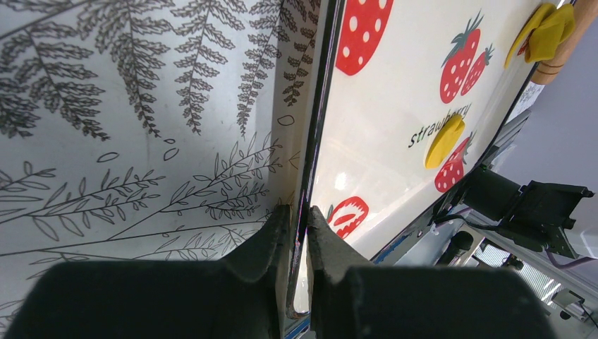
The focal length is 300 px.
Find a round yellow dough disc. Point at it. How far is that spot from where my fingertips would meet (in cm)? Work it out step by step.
Where the fingertips would meet: pixel (296, 211), depth ≈ 14.9 cm
Round yellow dough disc: pixel (447, 137), depth ≈ 25.9 cm
Forward = object depth - fingertip depth = 25.9 - 14.9 = 11.0 cm
Right of the fingertips ≈ 12.8 cm
Down from the fingertips ≈ -4.9 cm
Straight-line distance = sqrt(forward^2 + right^2 + down^2) = sqrt(11.0^2 + 12.8^2 + (-4.9)^2) = 17.6 cm
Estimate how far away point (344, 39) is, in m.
0.112
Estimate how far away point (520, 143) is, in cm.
65.9
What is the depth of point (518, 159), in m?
0.674
